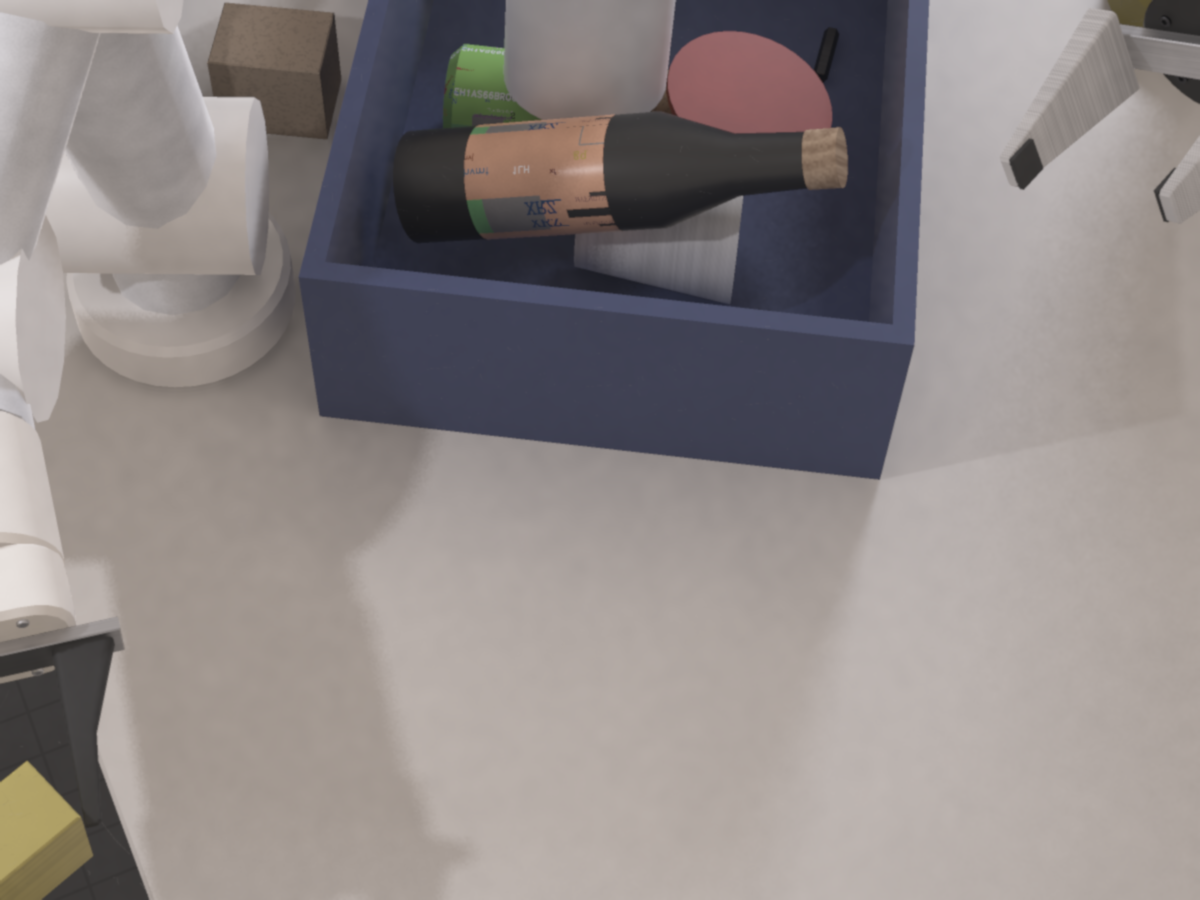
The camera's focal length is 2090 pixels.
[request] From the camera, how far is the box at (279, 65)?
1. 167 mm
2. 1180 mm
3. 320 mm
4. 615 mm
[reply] 2
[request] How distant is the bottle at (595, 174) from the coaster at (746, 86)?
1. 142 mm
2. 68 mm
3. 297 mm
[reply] 1
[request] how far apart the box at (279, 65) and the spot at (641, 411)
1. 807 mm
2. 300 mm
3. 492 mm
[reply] 2
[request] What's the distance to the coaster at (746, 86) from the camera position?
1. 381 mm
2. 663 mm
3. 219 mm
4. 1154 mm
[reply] 4
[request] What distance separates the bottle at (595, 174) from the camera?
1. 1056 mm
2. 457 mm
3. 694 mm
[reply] 1
